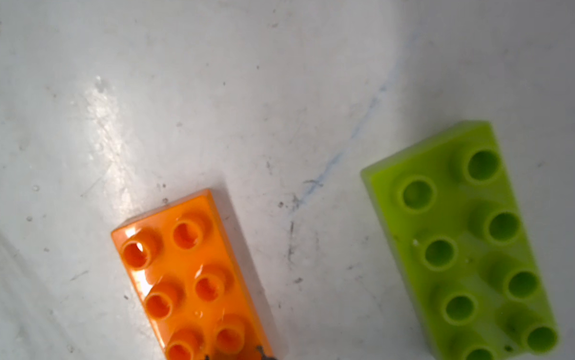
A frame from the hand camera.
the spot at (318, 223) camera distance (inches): 4
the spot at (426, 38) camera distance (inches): 4
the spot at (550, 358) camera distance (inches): 4
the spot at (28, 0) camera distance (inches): 3
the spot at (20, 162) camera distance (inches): 4
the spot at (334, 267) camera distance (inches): 4
